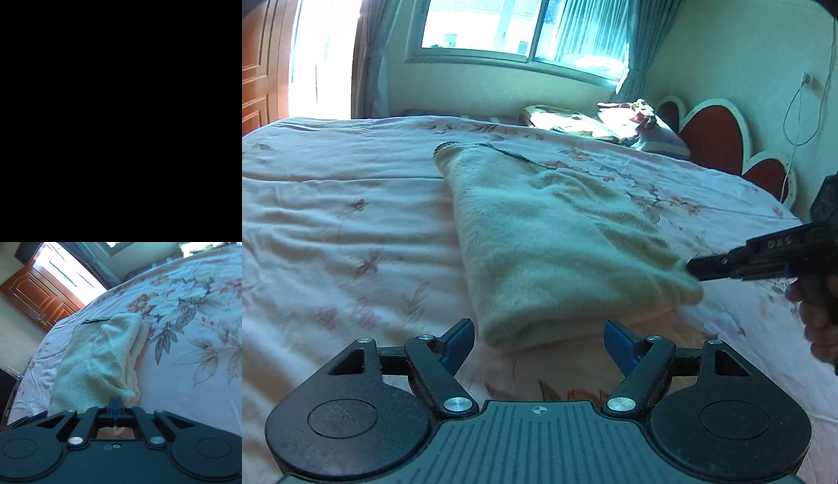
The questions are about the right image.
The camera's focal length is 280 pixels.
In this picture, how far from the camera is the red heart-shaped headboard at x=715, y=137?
1.510 m
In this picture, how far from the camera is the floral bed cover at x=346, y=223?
0.240 m
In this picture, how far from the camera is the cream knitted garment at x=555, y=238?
0.217 m
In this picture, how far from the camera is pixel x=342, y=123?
0.465 m
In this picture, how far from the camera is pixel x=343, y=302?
0.175 m
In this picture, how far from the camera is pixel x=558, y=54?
1.784 m
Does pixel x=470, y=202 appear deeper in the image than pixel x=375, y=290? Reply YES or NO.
YES
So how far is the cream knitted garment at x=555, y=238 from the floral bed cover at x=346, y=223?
0.218 m
